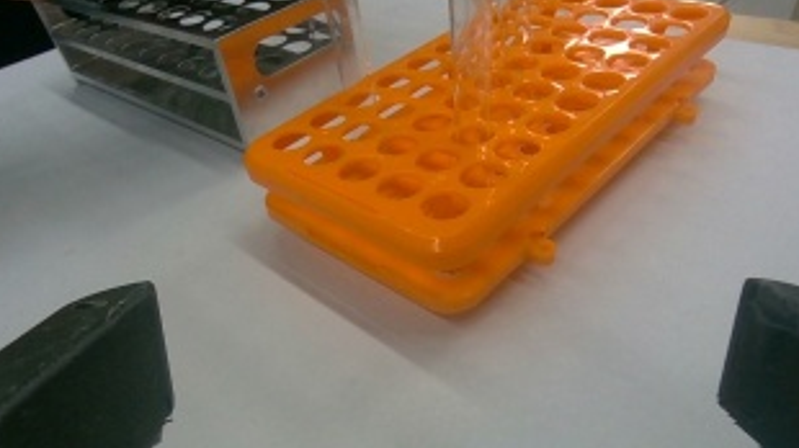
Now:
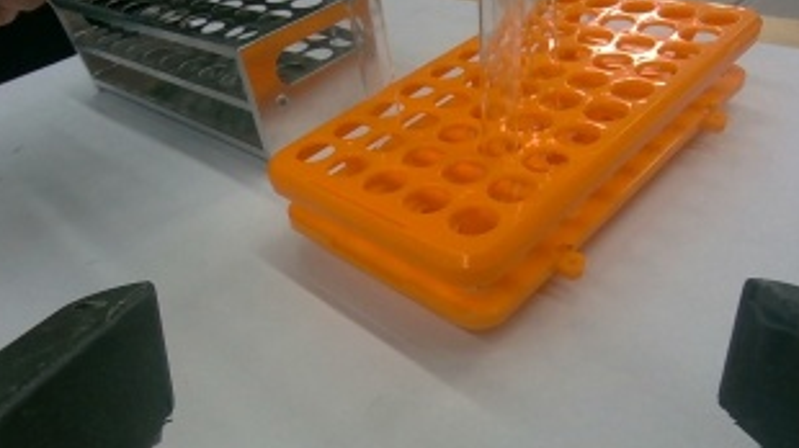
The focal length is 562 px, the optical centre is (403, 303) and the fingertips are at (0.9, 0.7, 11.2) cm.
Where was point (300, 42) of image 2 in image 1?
[278, 34]
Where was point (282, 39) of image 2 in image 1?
[260, 32]
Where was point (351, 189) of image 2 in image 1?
[327, 177]
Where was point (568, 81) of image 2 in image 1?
[542, 73]
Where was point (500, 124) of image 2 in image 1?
[474, 114]
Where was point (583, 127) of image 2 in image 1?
[555, 117]
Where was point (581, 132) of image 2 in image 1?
[553, 122]
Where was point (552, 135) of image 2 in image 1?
[524, 124]
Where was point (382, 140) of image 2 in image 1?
[358, 130]
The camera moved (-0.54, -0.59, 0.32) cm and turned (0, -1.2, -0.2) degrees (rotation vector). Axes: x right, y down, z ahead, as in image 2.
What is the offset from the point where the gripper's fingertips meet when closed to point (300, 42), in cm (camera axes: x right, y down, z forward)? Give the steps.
Match in image 1: (278, 34)
Lens distortion: small
With the camera's turn undone = (278, 34) rotated by (0, 1.2, 0.2) degrees = (291, 35)
Shift in x = 291 - 300 = -9 px, too small to triangulate
Estimated depth ≈ 31.9 cm
Right of the camera = (x - centre x) · depth / focal length = (300 - 403) · 31.9 / 562 = -5.8 cm
Down from the camera = (y - centre y) · depth / focal length = (42 - 303) · 31.9 / 562 = -14.8 cm
From the fingertips = (right, down, depth) - fingertips = (-5.8, -14.8, 31.9) - (0.9, 0.7, 11.2) = (-6.7, -15.5, 20.7) cm
Would closing now pinch that exact spot? no
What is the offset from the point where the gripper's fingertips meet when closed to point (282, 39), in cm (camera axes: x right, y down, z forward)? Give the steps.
Match in image 1: (260, 32)
Lens distortion: small
With the camera's turn undone = (260, 32) rotated by (0, 1.2, 0.2) degrees = (273, 33)
Shift in x = 273 - 282 = -9 px, too small to triangulate
Estimated depth ≈ 29.8 cm
Right of the camera = (x - centre x) · depth / focal length = (282 - 403) · 29.8 / 562 = -6.4 cm
Down from the camera = (y - centre y) · depth / focal length = (39 - 303) · 29.8 / 562 = -14.0 cm
From the fingertips = (right, down, depth) - fingertips = (-6.4, -14.0, 29.8) - (0.9, 0.7, 11.2) = (-7.3, -14.7, 18.6) cm
Would closing now pinch that exact spot? no
